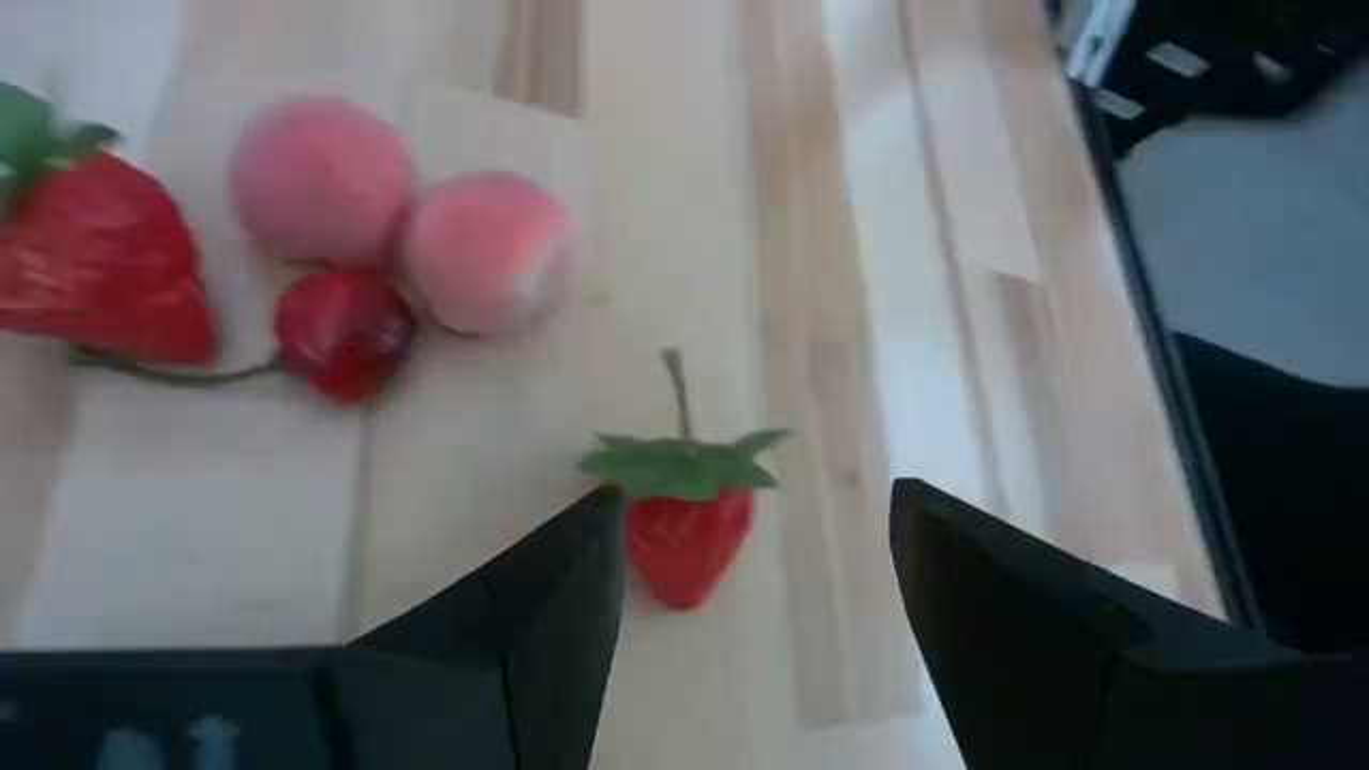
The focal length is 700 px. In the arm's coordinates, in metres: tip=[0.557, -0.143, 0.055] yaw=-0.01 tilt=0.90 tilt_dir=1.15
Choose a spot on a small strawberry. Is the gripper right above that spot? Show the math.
Small strawberry: at (689, 531)
Spot straight below the gripper: (674, 552)
Gap right in the image: about 0.002 m
Gap up in the image: about 0.004 m
Image right, in the arm's axes = (cos(yaw), sin(yaw)) = (cos(-0.01), sin(-0.01)) = (1.000, -0.010)
Image up, in the arm's axes = (-sin(yaw), cos(yaw)) = (0.010, 1.000)
Move = gap right * image right + gap up * image up = 0.002 * (1.000, -0.010) + 0.004 * (0.010, 1.000) = (0.002, 0.004) m
New position = tip + move = (0.557, -0.143) + (0.002, 0.004) = (0.559, -0.139) m
Length of the move = sqrt(0.002^2 + 0.004^2) = 0.004 m
Lined up (within 0.02 m)? 0.004 < 0.02, so yes
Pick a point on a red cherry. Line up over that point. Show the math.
Red cherry: at (343, 332)
Spot straight below the gripper: (674, 552)
Gap right in the image: about -0.065 m
Gap up in the image: about 0.033 m
Image right, in the arm's axes = (cos(yaw), sin(yaw)) = (cos(-0.01), sin(-0.01)) = (1.000, -0.010)
Image up, in the arm's axes = (-sin(yaw), cos(yaw)) = (0.010, 1.000)
Move = gap right * image right + gap up * image up = -0.065 * (1.000, -0.010) + 0.033 * (0.010, 1.000) = (-0.065, 0.034) m
New position = tip + move = (0.557, -0.143) + (-0.065, 0.034) = (0.492, -0.109) m
Length of the move = sqrt((-0.065)^2 + 0.034^2) = 0.073 m
Already lined up (within 0.02 m)? 0.073 >= 0.02, so no
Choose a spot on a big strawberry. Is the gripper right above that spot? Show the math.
Big strawberry: at (97, 244)
Spot straight below the gripper: (674, 552)
Gap right in the image: about -0.099 m
Gap up in the image: about 0.034 m
Image right, in the arm's axes = (cos(yaw), sin(yaw)) = (cos(-0.01), sin(-0.01)) = (1.000, -0.010)
Image up, in the arm's axes = (-sin(yaw), cos(yaw)) = (0.010, 1.000)
Move = gap right * image right + gap up * image up = -0.099 * (1.000, -0.010) + 0.034 * (0.010, 1.000) = (-0.099, 0.035) m
New position = tip + move = (0.557, -0.143) + (-0.099, 0.035) = (0.458, -0.108) m
Length of the move = sqrt((-0.099)^2 + 0.035^2) = 0.105 m
Lined up (within 0.02 m)? 0.105 >= 0.02, so no
